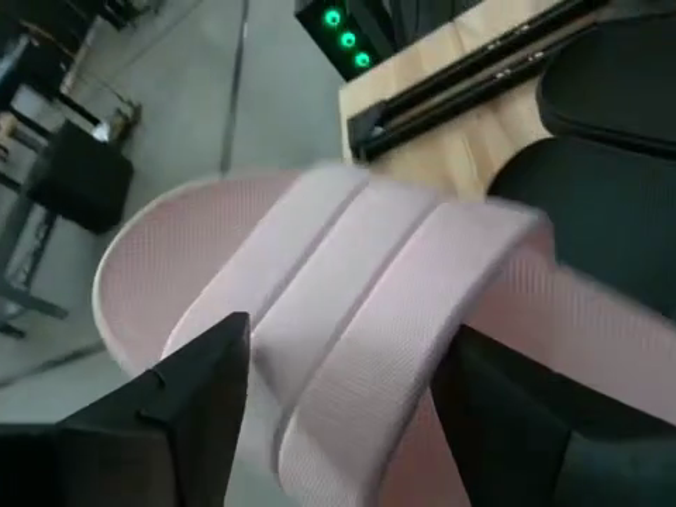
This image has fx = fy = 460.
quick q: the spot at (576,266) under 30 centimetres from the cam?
Yep

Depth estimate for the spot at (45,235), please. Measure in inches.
117.4 inches

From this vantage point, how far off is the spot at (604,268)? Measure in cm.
21.6 centimetres

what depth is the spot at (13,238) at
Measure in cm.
277.7 centimetres

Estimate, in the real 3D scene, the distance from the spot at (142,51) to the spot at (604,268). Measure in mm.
5341 millimetres

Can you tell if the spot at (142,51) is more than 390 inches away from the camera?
Nope

